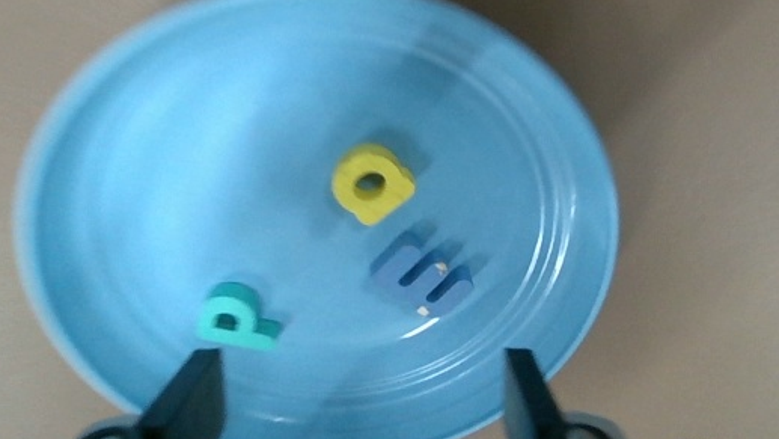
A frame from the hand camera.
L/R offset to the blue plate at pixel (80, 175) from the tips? left by 9.3 centimetres
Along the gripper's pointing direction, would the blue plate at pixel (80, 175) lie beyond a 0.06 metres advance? no
